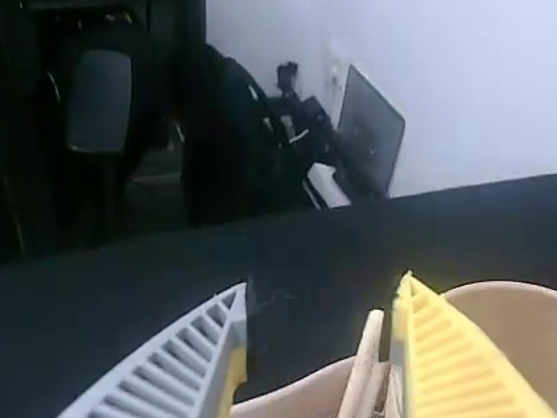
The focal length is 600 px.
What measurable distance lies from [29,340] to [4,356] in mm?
16

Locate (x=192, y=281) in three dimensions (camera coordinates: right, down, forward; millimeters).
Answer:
(-62, 52, 438)

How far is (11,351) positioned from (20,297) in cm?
4.5

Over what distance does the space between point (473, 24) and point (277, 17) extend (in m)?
0.71

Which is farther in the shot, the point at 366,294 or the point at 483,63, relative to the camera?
the point at 483,63

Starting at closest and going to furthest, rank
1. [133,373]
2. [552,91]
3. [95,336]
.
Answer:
[133,373] < [95,336] < [552,91]

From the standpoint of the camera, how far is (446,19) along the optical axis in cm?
103.5

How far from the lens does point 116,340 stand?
395 mm

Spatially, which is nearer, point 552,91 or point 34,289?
point 34,289

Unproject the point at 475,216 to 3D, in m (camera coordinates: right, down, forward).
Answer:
(0.172, 0.007, 0.514)

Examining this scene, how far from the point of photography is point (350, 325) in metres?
0.41

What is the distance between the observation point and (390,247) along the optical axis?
1.563 feet

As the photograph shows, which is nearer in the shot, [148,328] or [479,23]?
[148,328]

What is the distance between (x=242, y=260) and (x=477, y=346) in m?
0.36

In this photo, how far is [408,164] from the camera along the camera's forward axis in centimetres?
122.7

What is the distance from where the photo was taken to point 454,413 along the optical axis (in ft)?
0.29

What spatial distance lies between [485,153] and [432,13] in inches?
10.73

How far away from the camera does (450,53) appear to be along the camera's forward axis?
3.422 feet

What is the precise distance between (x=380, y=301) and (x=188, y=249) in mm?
150

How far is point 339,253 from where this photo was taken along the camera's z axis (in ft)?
1.53

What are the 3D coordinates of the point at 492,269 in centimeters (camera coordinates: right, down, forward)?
(16.8, 4.8, 46.3)

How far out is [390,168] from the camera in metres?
1.30

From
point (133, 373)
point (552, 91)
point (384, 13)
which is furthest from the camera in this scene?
point (384, 13)
